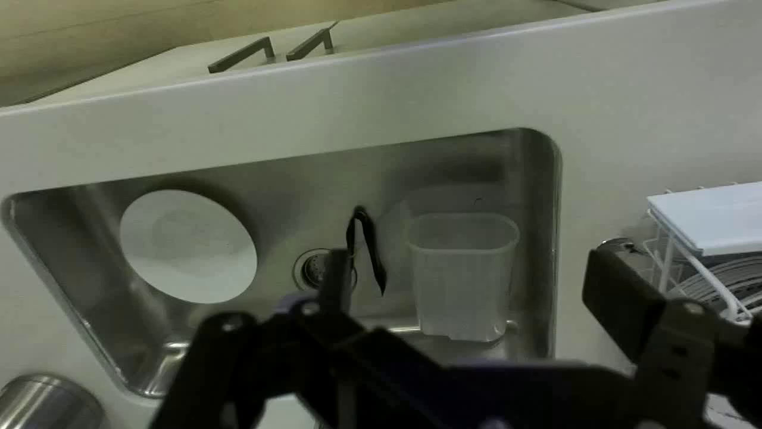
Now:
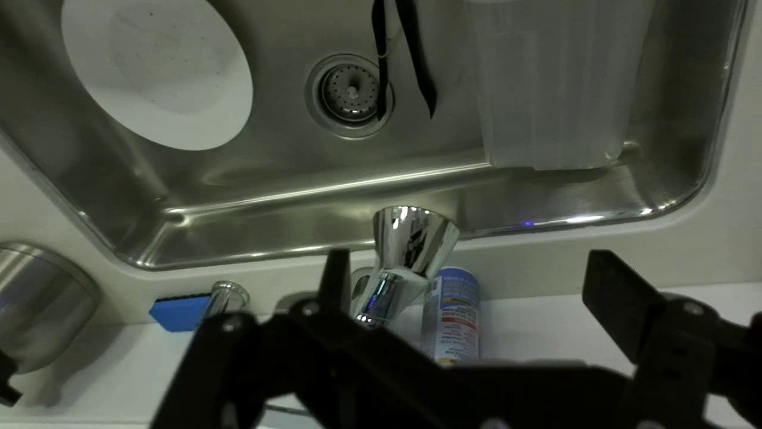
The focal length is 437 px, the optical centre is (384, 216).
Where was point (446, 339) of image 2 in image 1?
out of view
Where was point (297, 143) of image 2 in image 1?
[281, 301]
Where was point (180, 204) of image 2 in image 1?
[179, 339]
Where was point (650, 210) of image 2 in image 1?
hidden
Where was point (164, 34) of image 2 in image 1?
[197, 229]
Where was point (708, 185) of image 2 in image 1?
[552, 362]
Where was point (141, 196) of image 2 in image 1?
[148, 333]
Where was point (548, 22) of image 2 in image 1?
[455, 258]
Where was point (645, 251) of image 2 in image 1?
hidden
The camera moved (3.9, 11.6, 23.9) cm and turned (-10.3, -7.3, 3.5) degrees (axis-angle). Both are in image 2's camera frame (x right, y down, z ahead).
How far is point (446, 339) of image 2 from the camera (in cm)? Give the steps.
In image 1: out of view, so can't triangulate
Depth ≈ 43.3 cm
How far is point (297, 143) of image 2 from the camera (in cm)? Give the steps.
In image 1: (281, 301)
Lens distortion: small
Corrected for the turn = (281, 301) rotated by (10.3, 7.3, -3.5) degrees = (343, 225)
Parallax in y = 225 - 143 = 82 px
Pixels from centre = 225 - 216 = 9 px
Depth = (focal length * move down - pixels from centre * move ahead) / parallax = (437 * 11.6 - 9 * 23.9) / 82 = (5069.2 - 215.1) / 82 = 4854.1 / 82 = 59.2 cm
